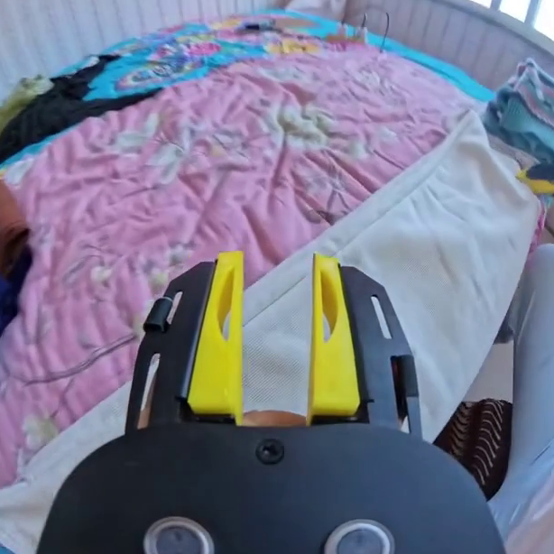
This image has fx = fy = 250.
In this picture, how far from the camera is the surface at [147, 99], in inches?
21.9 inches
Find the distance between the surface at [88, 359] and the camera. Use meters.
0.265 meters
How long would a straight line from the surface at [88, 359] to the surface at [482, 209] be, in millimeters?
684 millimeters
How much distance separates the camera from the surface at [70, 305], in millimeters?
294 millimeters
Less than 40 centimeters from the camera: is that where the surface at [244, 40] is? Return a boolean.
False
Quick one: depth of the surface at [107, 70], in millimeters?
753 millimeters
